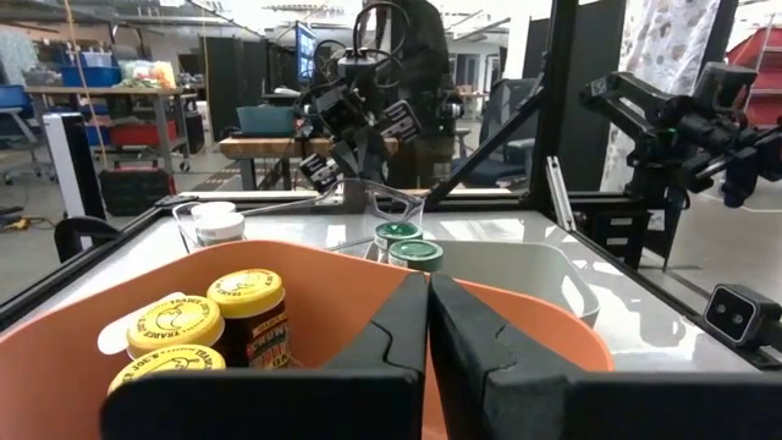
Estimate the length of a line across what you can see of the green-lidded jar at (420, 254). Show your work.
Real size ≈ 4.3 cm
Opposite edges: (389, 249), (442, 259)
Apparent size = √((442 − 389)² + (259 − 249)²) = 54 px
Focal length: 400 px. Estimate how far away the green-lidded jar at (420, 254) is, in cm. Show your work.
Depth = focal length × real size / apparent size = 400 × 4.3 / 54 = 31.9 cm
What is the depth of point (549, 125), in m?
0.74
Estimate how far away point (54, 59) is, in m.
3.84
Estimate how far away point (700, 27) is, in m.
2.19
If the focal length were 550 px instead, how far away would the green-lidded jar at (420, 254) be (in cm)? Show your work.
Depth = focal length × real size / apparent size = 550 × 4.3 / 54 = 43.8 cm
